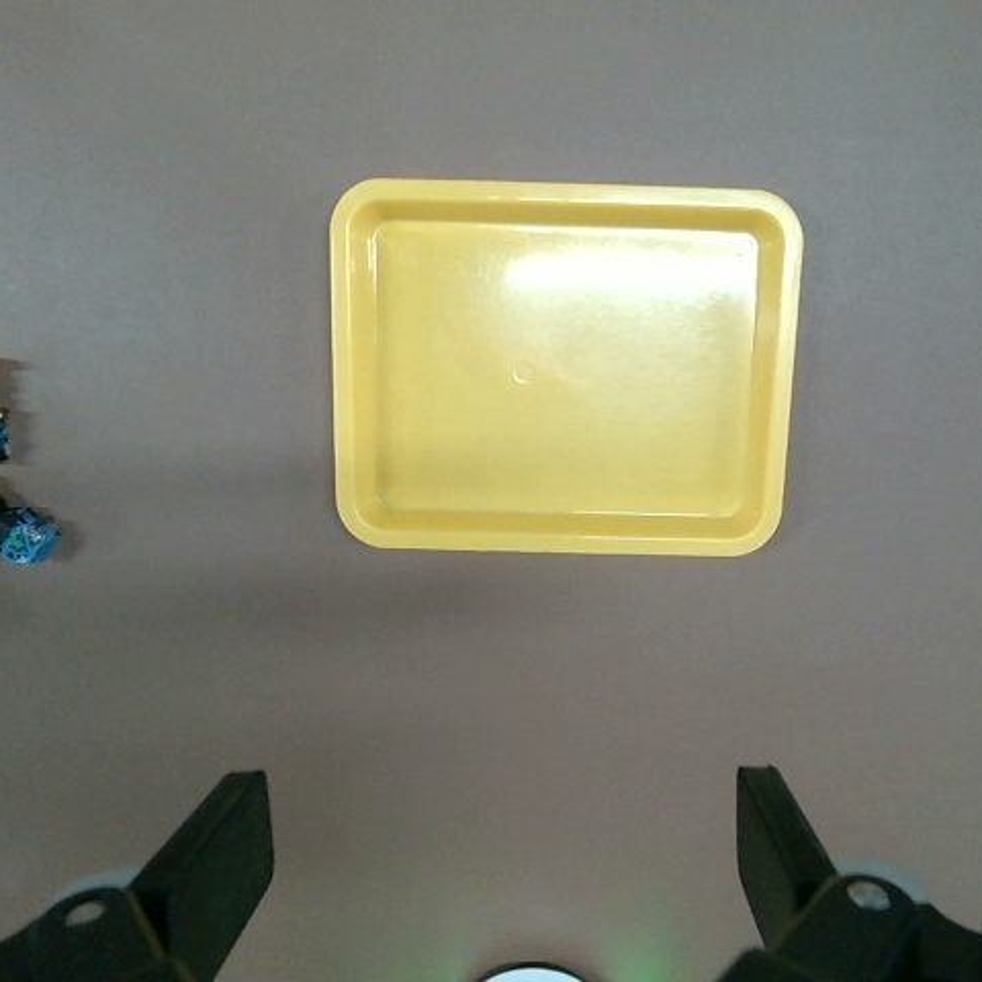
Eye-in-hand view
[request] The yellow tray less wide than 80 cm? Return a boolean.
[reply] True
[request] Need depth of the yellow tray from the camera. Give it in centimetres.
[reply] The depth of the yellow tray is 59.7 cm.
